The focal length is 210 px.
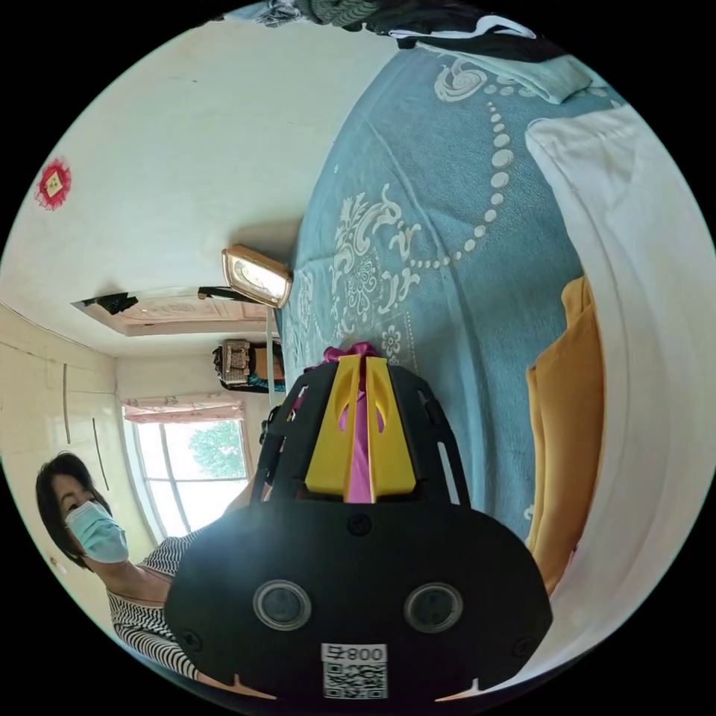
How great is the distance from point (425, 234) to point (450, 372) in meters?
0.19

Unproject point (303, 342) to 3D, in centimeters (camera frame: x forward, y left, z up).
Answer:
(95.9, 27.3, 10.3)

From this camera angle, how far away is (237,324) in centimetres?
274.1

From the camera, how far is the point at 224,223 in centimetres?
83.5

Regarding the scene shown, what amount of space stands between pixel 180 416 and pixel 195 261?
3.78 meters

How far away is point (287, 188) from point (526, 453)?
1144 millimetres

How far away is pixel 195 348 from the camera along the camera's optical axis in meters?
3.14

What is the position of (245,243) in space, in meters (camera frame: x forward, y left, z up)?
(1.043, 0.716, 0.740)

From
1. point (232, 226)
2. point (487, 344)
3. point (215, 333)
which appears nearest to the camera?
point (487, 344)

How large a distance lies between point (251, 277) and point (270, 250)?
0.825 ft

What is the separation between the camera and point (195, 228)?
2.623ft

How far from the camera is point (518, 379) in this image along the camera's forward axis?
0.509 feet

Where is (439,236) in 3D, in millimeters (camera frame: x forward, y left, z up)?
(225, -98, 162)

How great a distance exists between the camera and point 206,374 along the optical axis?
140.45 inches

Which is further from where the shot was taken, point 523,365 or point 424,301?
point 424,301

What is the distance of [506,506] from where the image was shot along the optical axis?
151mm

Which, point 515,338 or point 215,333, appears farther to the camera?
point 215,333

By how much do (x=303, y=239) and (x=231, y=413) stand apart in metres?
4.00

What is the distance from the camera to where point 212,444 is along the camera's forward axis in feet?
11.87

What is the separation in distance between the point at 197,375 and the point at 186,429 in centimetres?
122.0

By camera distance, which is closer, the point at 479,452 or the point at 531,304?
the point at 531,304

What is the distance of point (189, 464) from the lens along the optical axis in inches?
132.08

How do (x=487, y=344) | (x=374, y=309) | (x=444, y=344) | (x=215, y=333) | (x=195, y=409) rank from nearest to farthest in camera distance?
(x=487, y=344) < (x=444, y=344) < (x=374, y=309) < (x=215, y=333) < (x=195, y=409)
